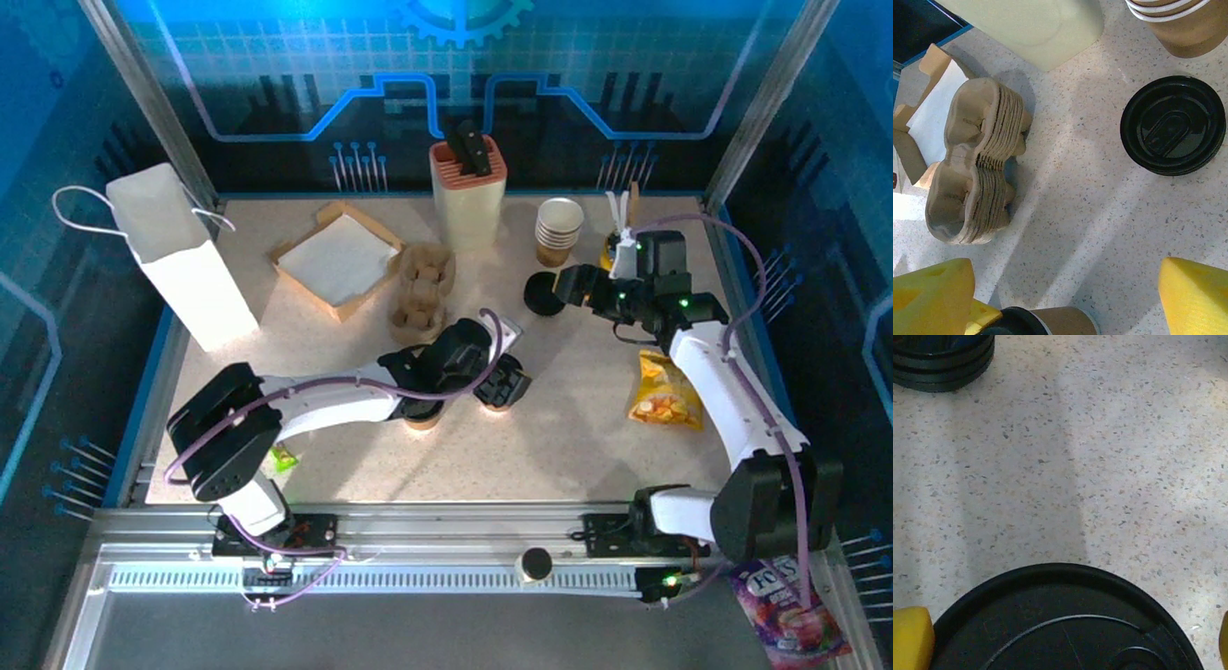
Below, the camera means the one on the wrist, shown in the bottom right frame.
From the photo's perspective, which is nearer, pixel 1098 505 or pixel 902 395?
pixel 1098 505

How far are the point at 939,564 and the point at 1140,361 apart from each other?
220 mm

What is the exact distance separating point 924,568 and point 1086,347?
0.21 metres

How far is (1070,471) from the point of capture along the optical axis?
0.798 feet

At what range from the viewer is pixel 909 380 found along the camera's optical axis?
23.5 cm

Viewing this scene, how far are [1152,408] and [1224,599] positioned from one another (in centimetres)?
14.6

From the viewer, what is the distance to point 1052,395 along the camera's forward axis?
0.883ft

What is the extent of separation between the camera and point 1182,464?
9.99 inches

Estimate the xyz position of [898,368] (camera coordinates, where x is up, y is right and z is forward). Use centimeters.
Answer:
(8.5, -10.2, 22.7)

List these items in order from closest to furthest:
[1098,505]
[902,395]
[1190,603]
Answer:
[1190,603]
[1098,505]
[902,395]

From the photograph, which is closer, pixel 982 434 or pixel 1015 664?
pixel 1015 664

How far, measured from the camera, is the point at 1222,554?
22.7 centimetres

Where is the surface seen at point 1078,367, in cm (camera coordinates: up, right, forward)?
(10.7, 1.5, 28.3)

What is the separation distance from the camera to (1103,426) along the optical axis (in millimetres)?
262

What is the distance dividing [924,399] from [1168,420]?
18.0cm

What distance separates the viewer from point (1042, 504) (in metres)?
0.23

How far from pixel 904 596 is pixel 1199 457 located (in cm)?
21.4

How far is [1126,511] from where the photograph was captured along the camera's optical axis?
23.5 cm

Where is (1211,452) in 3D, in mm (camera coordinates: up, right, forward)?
(37, 111, 260)

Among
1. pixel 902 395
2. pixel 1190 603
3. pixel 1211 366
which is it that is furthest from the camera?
pixel 1211 366

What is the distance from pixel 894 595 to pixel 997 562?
0.06 m

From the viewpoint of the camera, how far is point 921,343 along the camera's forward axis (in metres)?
0.24

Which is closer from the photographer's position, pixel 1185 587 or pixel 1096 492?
pixel 1185 587
